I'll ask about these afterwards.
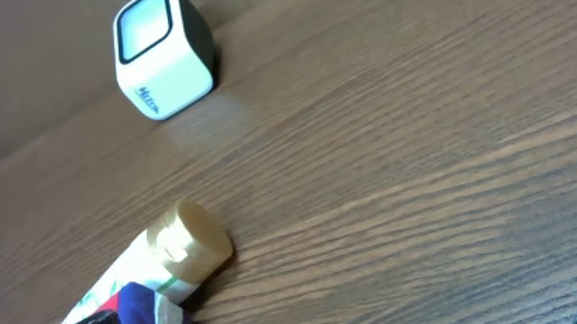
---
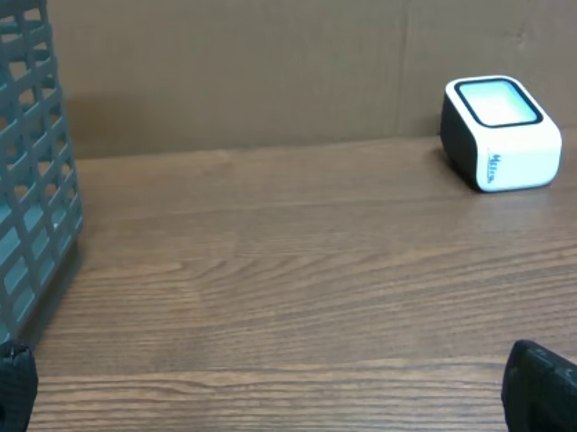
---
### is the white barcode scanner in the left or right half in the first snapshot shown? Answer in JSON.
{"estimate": "left"}

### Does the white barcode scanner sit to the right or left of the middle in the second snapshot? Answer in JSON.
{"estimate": "right"}

